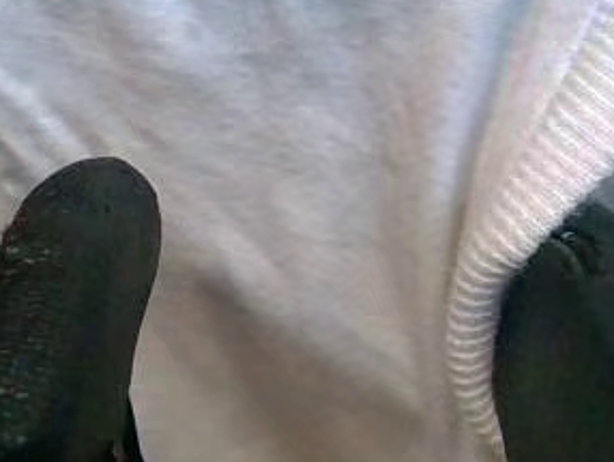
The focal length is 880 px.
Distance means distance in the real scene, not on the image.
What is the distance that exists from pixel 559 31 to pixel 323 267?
51mm

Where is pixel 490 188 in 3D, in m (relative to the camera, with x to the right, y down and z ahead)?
(0.017, -0.004, 0.085)

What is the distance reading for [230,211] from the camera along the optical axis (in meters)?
0.122

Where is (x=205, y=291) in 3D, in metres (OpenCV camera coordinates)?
(-0.015, 0.009, 0.132)

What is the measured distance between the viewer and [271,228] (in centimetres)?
12.1

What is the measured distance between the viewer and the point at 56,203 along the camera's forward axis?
0.082 metres

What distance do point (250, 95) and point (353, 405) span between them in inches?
1.87

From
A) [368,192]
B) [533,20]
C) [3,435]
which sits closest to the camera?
[3,435]

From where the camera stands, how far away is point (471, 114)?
0.297 feet

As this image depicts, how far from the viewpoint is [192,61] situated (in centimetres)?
11.9

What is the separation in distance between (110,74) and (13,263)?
58 mm

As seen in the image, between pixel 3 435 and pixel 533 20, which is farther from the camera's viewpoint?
pixel 533 20

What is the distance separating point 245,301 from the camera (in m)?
0.129

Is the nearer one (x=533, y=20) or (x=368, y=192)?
(x=533, y=20)

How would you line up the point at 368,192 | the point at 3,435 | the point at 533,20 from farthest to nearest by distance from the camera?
1. the point at 368,192
2. the point at 533,20
3. the point at 3,435

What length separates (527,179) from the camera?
0.264ft

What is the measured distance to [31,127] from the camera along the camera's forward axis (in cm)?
13.3

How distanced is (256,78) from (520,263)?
1.93 inches

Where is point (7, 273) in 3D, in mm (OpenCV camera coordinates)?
(-25, 4, 72)

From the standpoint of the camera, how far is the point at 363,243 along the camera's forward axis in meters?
0.115

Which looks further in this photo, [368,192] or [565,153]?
[368,192]

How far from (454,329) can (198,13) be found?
55mm

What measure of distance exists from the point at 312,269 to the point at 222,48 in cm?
3.3
